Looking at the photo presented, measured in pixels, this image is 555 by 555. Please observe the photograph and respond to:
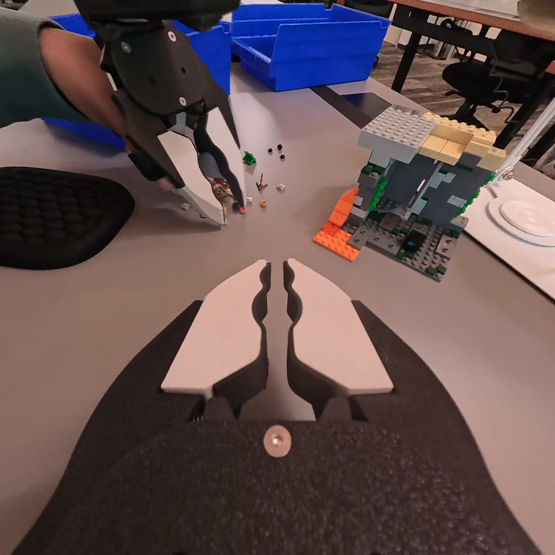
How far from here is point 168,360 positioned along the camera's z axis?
7.1 centimetres

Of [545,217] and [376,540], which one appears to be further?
[545,217]

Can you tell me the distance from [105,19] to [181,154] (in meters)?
0.083

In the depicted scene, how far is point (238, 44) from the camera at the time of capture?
52.4 cm

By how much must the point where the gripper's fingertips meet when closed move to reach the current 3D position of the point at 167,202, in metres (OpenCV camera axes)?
(-0.131, -0.081, 0.132)

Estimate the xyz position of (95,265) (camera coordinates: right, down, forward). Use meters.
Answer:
(-0.172, -0.012, 0.219)

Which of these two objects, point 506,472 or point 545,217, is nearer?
point 506,472

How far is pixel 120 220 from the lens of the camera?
245 millimetres

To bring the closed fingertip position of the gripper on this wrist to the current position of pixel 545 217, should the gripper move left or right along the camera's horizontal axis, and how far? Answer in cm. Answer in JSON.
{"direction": "right", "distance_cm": 32.5}

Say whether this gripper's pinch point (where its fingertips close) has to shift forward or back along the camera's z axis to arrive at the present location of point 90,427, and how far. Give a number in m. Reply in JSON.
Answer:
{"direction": "back", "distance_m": 0.089}

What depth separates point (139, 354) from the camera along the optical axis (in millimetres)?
73

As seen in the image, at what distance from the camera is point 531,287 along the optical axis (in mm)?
233

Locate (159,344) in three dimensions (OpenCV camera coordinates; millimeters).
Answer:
(-38, 22, 76)

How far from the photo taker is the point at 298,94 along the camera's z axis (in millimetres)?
502

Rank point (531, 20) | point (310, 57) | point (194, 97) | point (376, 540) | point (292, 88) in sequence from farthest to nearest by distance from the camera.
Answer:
point (292, 88)
point (310, 57)
point (531, 20)
point (194, 97)
point (376, 540)

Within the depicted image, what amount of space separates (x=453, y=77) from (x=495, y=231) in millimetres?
2161

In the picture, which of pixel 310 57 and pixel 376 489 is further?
pixel 310 57

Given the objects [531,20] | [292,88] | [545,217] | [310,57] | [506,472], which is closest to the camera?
[506,472]

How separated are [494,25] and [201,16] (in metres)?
1.825

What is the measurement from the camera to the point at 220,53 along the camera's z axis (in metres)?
0.400

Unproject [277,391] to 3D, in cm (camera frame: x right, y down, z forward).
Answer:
(0.0, 8.1, 16.6)

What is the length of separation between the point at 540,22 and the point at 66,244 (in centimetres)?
47.5

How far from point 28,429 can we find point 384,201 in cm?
36.7

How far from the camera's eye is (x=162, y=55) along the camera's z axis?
0.175 metres

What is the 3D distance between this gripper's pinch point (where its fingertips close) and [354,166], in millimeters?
282

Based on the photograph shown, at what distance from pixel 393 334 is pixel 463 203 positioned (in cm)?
24.4

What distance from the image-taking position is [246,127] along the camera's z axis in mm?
401
